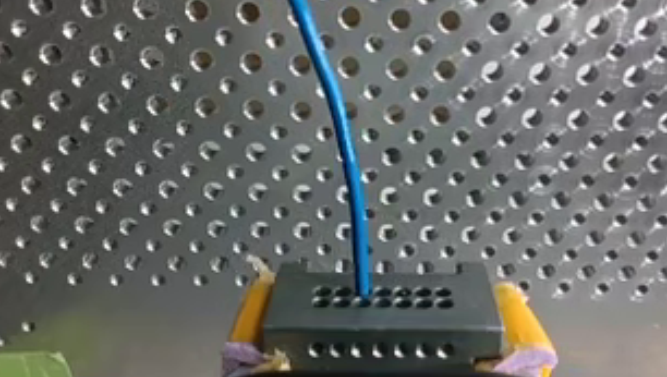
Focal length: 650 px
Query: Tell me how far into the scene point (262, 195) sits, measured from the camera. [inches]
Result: ~12.1 in
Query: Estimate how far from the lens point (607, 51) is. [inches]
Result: ~10.5 in
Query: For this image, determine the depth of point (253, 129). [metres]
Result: ~0.288 m
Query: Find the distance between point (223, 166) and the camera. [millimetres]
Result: ~297 mm
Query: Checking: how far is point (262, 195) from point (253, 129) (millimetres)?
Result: ~34 mm
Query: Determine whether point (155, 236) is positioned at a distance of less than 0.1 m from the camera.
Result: nope
